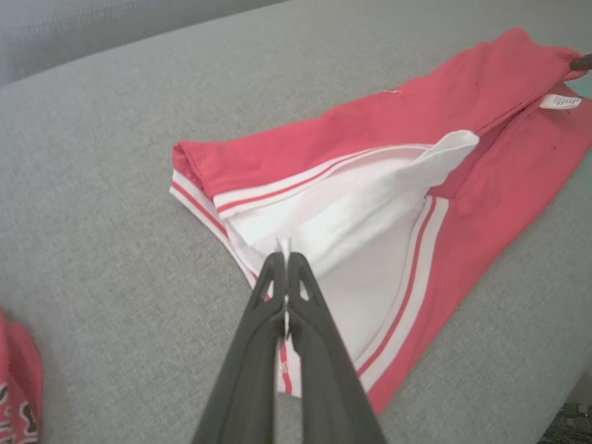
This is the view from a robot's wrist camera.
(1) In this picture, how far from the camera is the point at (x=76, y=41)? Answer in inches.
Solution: 15.1 inches.
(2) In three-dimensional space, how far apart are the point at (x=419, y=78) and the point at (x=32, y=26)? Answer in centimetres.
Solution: 46.8 centimetres.
